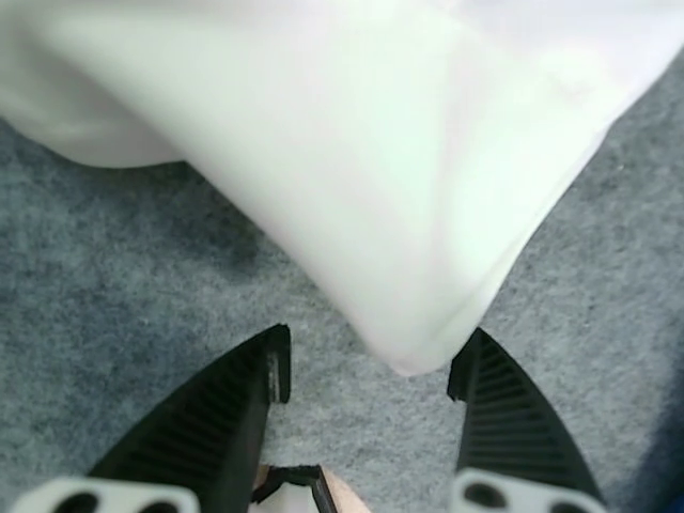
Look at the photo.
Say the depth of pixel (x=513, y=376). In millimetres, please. 104
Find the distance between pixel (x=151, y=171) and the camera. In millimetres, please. 125
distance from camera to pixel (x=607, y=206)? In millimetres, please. 129
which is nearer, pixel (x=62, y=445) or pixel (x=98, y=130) pixel (x=98, y=130)
